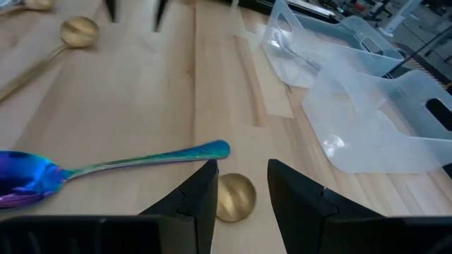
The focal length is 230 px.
Relative to the teal-handled iridescent spoon at (33, 177), the gripper is on the right.
With the teal-handled iridescent spoon at (33, 177) as the reference, the gold spoon at (236, 204) lies to the right in the picture.
The way the gold spoon at (236, 204) must go, vertically in the frame, to land at the teal handle is up.
the depth move for the teal-handled iridescent spoon at (33, 177) to reach the teal handle, relative to the camera, is farther
Best lateral move for the gripper to line up with the teal handle: left.
